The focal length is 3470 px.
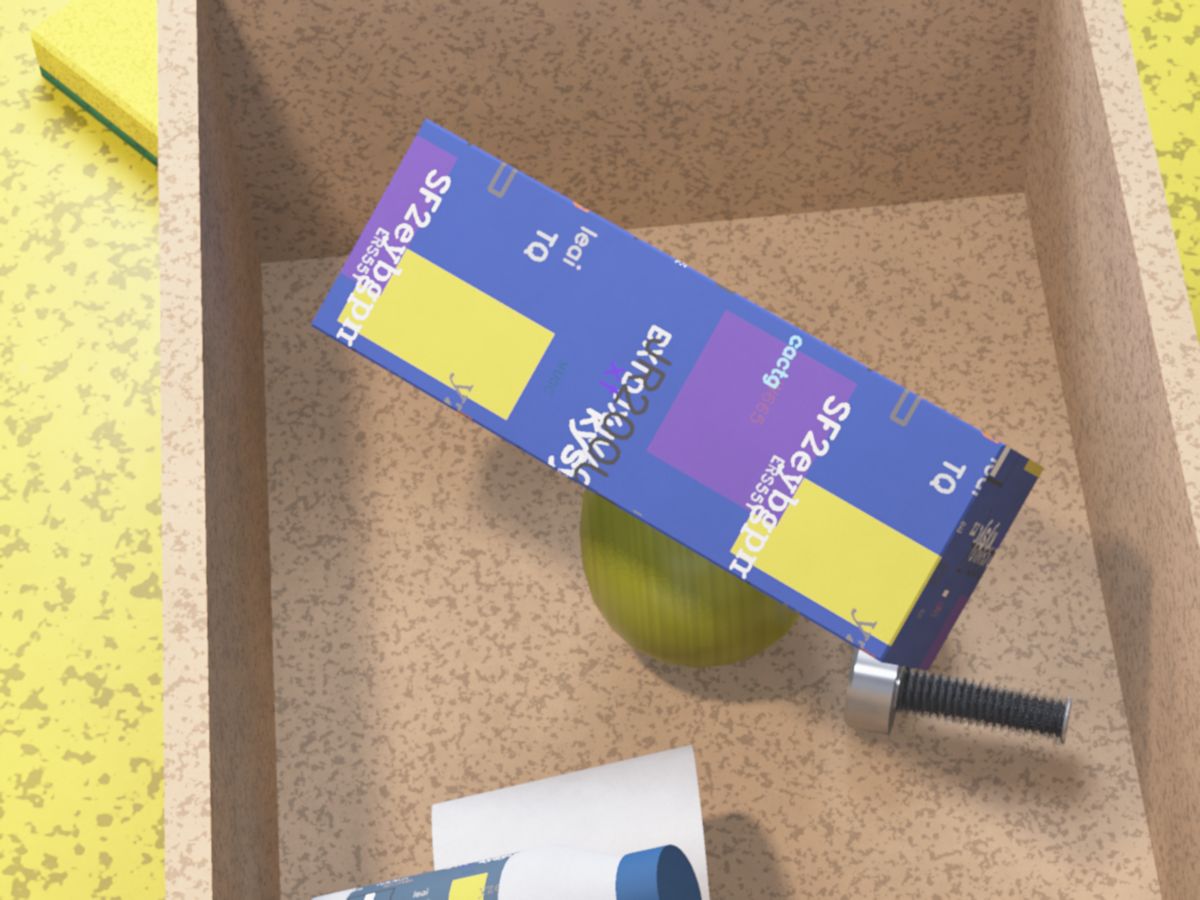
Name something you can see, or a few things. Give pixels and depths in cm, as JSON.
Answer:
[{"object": "bolt", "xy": [944, 698], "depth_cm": 110.8}]

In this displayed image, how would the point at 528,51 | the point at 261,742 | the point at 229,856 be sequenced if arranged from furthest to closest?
the point at 528,51 → the point at 261,742 → the point at 229,856

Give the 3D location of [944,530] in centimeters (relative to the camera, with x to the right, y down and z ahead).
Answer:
(9.7, 2.3, 98.2)

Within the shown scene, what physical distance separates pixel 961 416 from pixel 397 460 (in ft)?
0.638

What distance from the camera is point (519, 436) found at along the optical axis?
101.8 centimetres

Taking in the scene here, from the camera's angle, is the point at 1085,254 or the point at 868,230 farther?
the point at 868,230

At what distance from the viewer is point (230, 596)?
40.64 inches

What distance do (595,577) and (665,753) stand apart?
0.073 meters

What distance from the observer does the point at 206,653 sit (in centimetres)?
95.6

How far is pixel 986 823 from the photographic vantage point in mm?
1103

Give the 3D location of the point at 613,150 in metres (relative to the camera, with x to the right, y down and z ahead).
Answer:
(0.005, -0.105, 1.212)

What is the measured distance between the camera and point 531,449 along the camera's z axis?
3.337ft

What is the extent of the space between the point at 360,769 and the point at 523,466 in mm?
129

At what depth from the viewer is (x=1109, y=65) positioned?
106.3 cm

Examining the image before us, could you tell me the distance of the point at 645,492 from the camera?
3.302 ft

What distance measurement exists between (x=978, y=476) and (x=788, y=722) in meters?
0.174

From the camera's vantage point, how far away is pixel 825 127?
1.211 m
